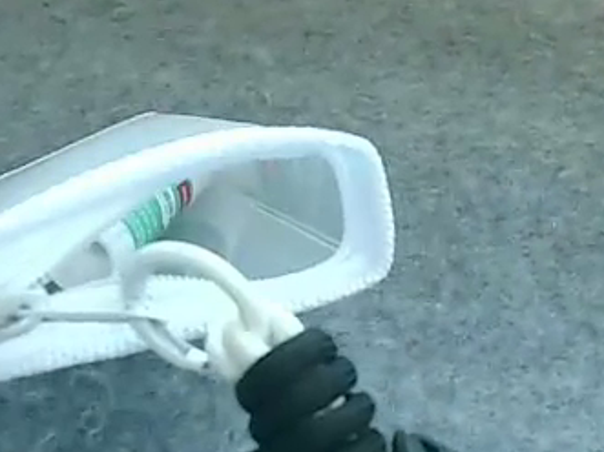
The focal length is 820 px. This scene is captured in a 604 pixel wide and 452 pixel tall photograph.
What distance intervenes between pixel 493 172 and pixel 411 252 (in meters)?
0.077

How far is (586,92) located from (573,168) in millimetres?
76

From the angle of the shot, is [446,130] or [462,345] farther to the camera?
[446,130]

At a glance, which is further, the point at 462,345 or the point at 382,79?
the point at 382,79

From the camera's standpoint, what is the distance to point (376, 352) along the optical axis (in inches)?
12.79

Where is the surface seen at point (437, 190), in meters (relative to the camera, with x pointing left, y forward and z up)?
(-0.067, 0.411, 0.018)

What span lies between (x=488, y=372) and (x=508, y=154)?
0.512 feet

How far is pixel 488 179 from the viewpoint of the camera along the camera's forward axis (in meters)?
0.415

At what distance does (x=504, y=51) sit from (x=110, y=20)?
249 mm

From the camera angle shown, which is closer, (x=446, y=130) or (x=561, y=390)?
(x=561, y=390)

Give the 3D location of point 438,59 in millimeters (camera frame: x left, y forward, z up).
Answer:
(-83, 505, 101)

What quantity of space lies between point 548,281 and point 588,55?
0.207m

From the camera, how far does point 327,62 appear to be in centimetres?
50.7

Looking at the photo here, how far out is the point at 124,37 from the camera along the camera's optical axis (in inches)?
21.22

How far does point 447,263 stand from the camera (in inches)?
14.50

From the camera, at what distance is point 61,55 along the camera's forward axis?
0.524m

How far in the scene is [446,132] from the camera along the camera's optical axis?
0.448 meters

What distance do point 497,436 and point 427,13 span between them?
13.20 inches

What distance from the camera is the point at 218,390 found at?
0.311 metres

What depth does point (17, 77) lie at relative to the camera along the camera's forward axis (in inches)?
20.00

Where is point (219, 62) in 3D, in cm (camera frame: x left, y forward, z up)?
(4.8, 51.1, 9.6)
